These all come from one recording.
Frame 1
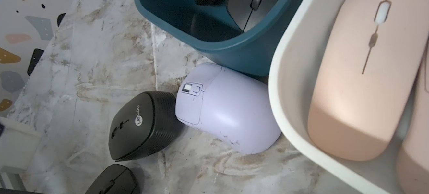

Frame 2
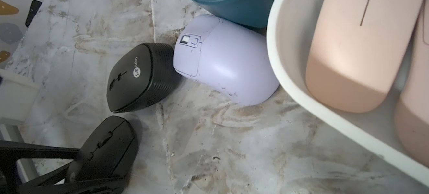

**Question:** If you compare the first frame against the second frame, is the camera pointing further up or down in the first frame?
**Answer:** Up.

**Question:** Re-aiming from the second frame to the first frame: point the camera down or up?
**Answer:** Up.

